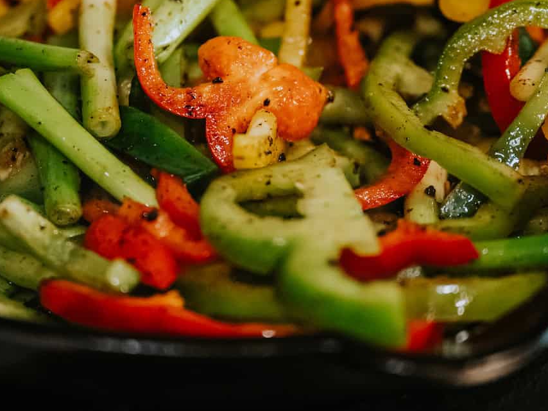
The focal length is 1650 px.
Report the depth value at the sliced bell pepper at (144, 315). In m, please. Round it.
around 0.41 metres
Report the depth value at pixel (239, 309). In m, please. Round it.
around 0.42 metres
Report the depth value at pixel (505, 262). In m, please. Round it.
around 0.43 metres
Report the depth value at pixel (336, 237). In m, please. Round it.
around 0.42 metres
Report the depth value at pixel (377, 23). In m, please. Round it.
around 0.53 metres
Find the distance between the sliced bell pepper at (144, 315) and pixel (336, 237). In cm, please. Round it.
around 5 centimetres
